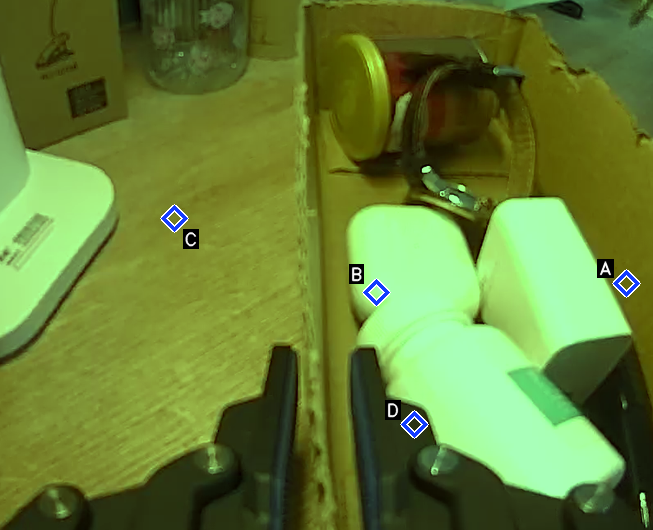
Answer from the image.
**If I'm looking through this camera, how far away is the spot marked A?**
16.4cm

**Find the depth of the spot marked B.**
15.7cm

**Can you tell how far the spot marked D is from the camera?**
9.1cm

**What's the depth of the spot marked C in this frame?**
20.4cm

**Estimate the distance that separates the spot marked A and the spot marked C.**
18.1cm

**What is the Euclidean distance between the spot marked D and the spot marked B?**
7.0cm

